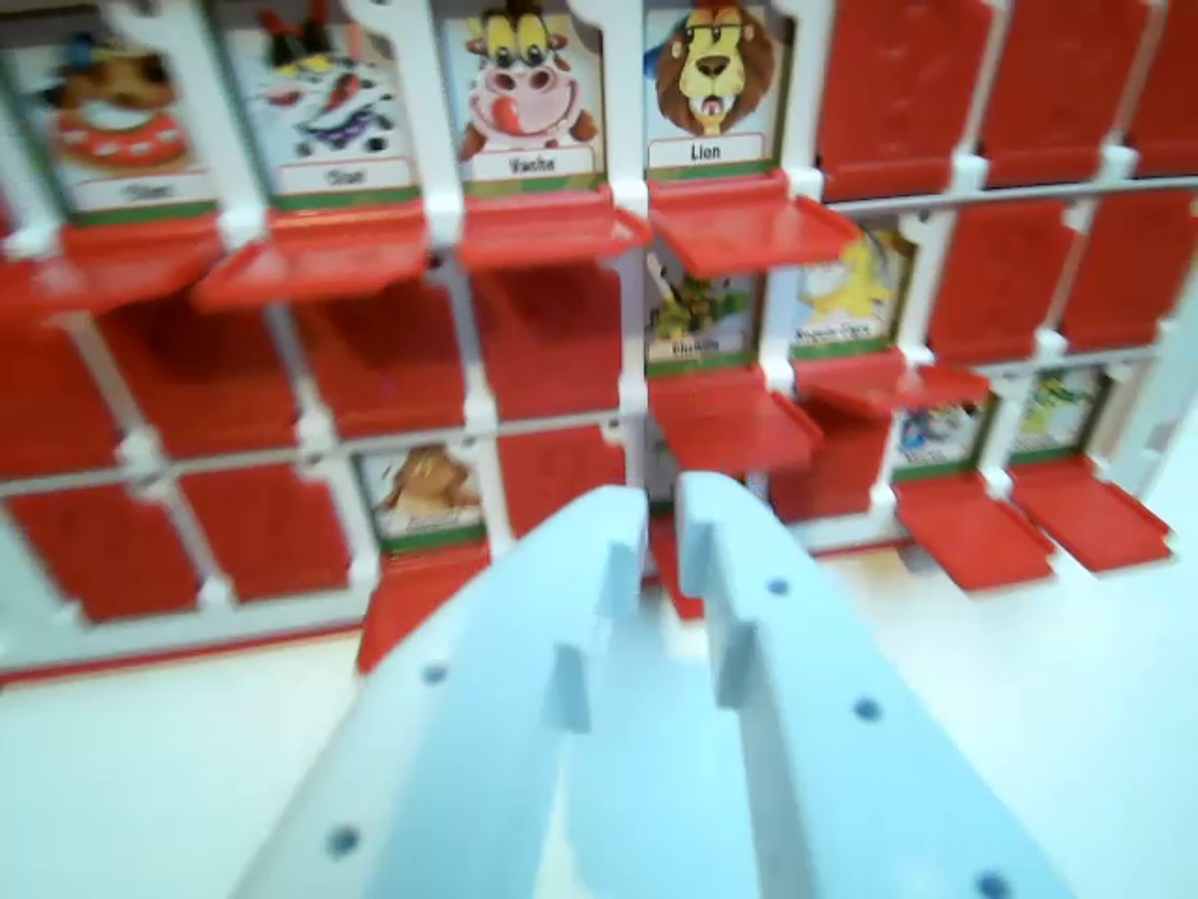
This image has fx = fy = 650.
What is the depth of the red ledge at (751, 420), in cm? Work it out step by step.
Actual size ≈ 2.7 cm
Endpoints: (664, 432), (805, 414)
Apparent size = √((805 − 664)² + (432 − 414)²) = 142 px
Distance from the camera = focal length × actual size ÷ apparent size = 650 × 2.7 ÷ 142 = 12.4 cm
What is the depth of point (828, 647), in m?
0.071
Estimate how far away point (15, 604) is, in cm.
13.4
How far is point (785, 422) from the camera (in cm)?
12.1
